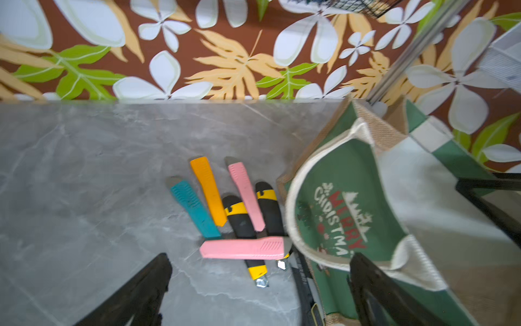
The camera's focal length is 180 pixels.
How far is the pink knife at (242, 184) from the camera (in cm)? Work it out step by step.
Actual size ≈ 16.5 cm
Endpoints: (231, 157), (262, 229)
Apparent size = √((262 - 231)² + (229 - 157)²) = 78 px
Depth = focal length × actual size / apparent size = 180 × 16.5 / 78 = 38.1 cm
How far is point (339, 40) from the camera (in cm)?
49.2
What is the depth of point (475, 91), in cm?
47.1
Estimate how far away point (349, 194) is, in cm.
23.4
